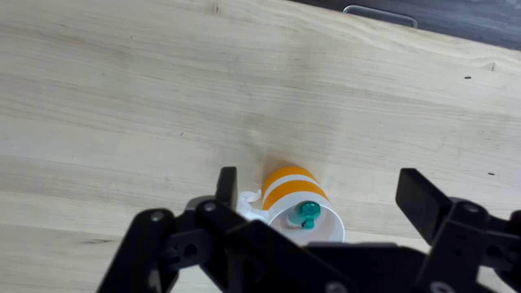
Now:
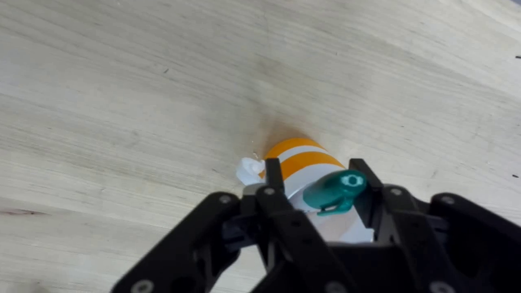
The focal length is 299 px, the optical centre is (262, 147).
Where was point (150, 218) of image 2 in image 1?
hidden
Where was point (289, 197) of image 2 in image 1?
[274, 219]
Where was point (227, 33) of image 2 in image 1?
[220, 101]
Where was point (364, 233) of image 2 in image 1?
[338, 240]
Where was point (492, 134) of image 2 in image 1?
[459, 142]
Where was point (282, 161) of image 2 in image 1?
[273, 189]
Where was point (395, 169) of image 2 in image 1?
[375, 181]
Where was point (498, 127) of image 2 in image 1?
[463, 136]
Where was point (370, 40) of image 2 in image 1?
[331, 87]
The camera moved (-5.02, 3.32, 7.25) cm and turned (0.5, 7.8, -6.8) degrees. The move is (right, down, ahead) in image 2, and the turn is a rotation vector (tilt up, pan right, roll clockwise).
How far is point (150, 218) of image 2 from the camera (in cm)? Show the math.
In image 1: hidden, so can't triangulate
Estimated depth ≈ 26.4 cm
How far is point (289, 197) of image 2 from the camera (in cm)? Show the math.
In image 1: (274, 219)
Lens distortion: small
Without the rotation = (274, 219) rotated by (-0.5, -7.8, 6.8) degrees = (224, 221)
Shift in x = 224 − 289 = -65 px
Pixels from centre = 224 − 262 = -38 px
Depth = (focal length × move right − pixels from centre × move ahead) / shift = (299 × (-5.02) − (-38) × 7.25) / (-65) = (-1500.98 − (-275.5)) / (-65) = -1225.48 / (-65) = 18.9 cm
